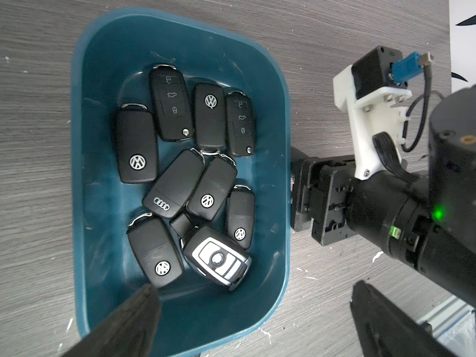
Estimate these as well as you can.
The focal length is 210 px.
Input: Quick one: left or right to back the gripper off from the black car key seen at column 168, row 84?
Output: right
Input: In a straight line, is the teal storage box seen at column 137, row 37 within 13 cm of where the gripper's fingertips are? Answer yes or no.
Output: no
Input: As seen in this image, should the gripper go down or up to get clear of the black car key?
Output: down
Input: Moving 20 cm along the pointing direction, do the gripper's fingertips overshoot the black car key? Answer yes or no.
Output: yes
